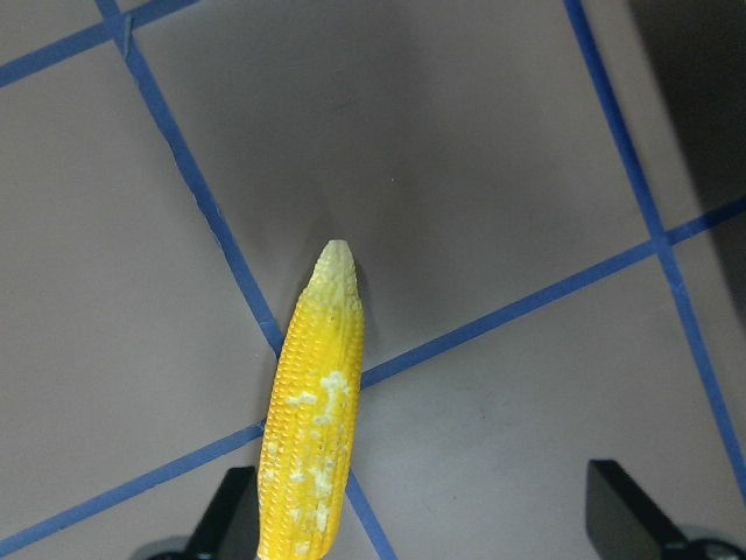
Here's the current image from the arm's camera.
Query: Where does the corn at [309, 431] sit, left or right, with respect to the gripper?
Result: Hmm, left.
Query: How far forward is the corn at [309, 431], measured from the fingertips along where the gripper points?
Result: 119 mm along the approach axis.
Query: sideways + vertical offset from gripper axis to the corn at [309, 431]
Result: The gripper should go 48 mm left and 34 mm down.
